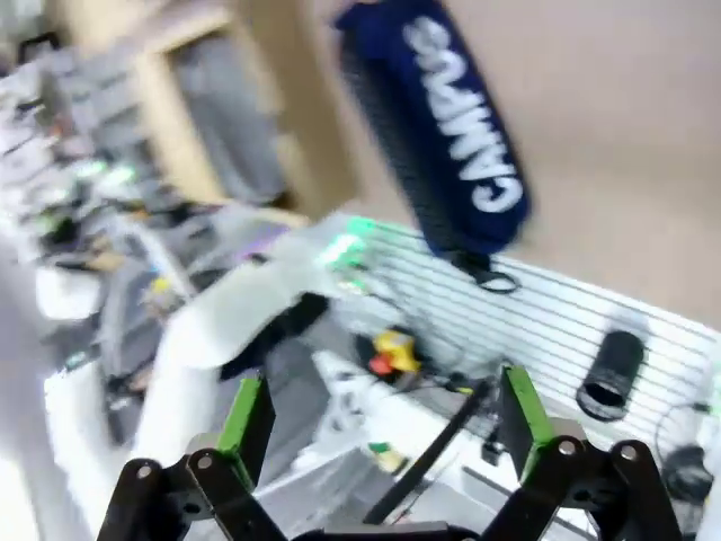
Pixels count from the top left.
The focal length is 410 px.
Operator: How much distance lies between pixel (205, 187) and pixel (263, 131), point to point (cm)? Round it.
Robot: 16 cm
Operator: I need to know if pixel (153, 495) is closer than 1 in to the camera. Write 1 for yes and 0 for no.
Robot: 0
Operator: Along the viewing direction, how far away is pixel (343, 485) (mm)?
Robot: 2806 mm
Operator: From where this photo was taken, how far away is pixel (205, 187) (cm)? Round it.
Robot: 55 cm
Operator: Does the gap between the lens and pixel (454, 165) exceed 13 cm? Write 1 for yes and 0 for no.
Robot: 1
